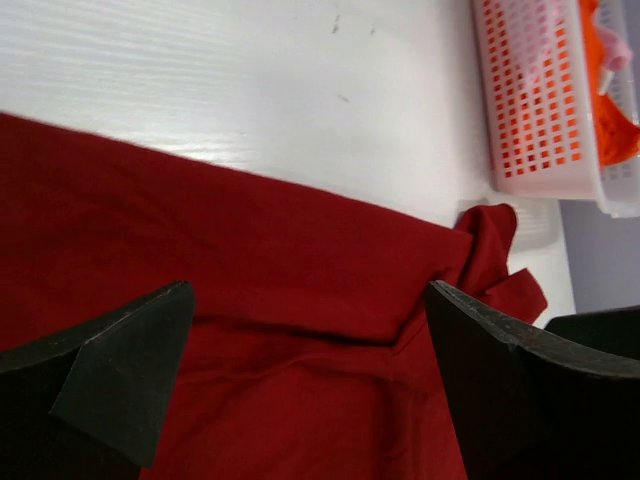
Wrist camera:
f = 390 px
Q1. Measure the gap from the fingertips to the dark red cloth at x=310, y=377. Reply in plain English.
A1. Straight-line range from the fingertips to the dark red cloth: 0.098 m.

